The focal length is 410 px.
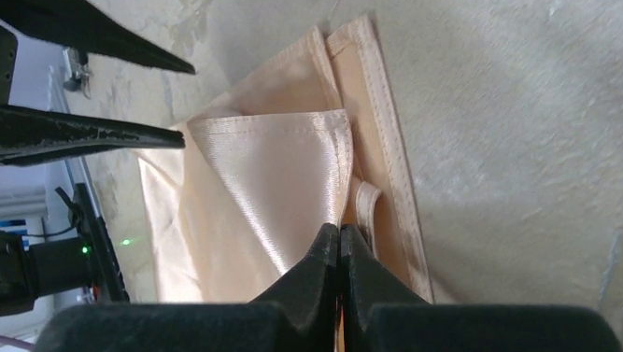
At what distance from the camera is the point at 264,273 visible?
8.79 inches

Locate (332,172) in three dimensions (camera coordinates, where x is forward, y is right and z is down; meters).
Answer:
(0.170, 0.009, -0.001)

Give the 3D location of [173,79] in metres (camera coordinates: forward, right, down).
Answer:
(0.296, -0.097, -0.068)

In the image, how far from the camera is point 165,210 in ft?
1.02

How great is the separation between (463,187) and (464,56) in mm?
41

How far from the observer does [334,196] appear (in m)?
0.17

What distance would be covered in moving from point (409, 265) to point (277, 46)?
0.390ft

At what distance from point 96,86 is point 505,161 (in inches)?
18.09

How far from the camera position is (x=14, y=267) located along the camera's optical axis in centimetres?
44.4

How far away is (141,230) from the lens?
392 millimetres

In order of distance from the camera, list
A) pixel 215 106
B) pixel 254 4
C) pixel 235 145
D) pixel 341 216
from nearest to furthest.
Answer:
1. pixel 341 216
2. pixel 254 4
3. pixel 235 145
4. pixel 215 106

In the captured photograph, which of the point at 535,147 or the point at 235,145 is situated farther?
the point at 235,145

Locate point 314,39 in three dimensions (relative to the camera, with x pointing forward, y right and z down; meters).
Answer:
(0.173, 0.001, -0.057)

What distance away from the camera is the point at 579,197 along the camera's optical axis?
0.330 ft

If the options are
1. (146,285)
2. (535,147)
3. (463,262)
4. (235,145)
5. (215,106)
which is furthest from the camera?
(146,285)

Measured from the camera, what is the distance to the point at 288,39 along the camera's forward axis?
0.19 m

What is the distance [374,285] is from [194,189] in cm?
21.2

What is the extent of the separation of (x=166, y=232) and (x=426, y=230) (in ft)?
0.77

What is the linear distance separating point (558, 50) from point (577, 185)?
0.04m

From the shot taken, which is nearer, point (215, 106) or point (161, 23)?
point (215, 106)

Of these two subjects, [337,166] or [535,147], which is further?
[337,166]

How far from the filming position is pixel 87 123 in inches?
6.73

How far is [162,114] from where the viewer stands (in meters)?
0.32
